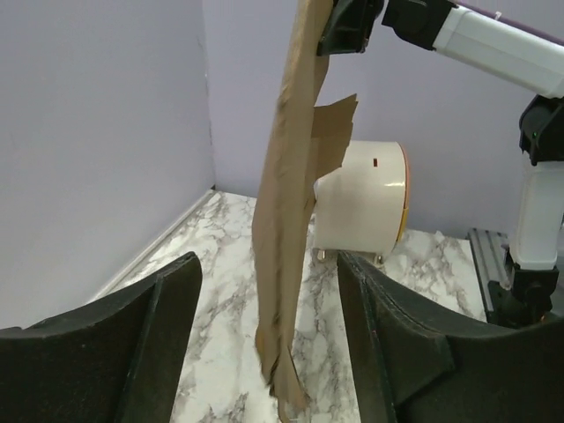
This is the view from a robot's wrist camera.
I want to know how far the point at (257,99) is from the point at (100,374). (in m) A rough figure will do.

0.91 meters

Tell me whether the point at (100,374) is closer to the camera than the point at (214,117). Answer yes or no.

Yes

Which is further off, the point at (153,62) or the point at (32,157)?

The point at (153,62)

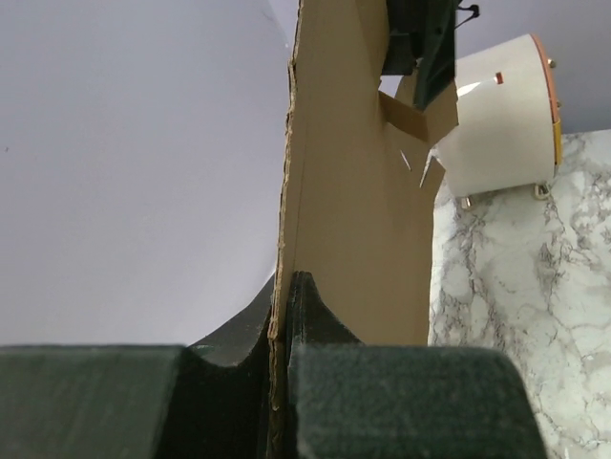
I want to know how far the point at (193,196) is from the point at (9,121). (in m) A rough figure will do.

0.29 meters

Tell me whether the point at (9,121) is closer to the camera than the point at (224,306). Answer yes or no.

Yes

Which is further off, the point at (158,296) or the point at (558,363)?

The point at (158,296)

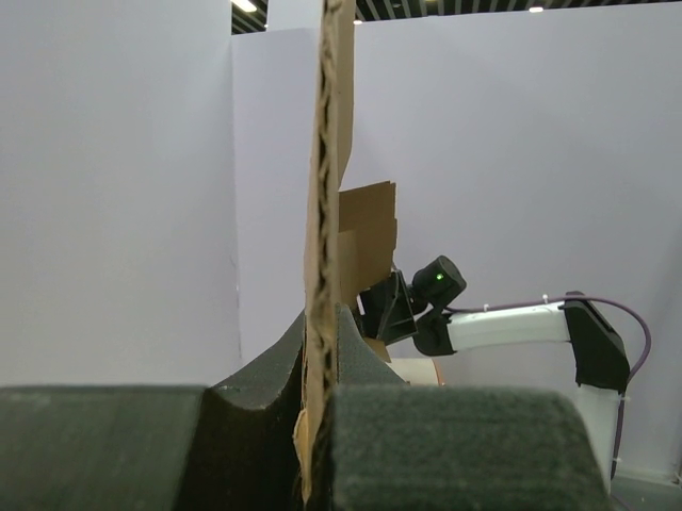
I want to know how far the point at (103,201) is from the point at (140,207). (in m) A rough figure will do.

0.08 meters

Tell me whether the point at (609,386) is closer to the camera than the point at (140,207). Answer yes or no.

Yes

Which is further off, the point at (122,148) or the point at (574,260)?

The point at (574,260)

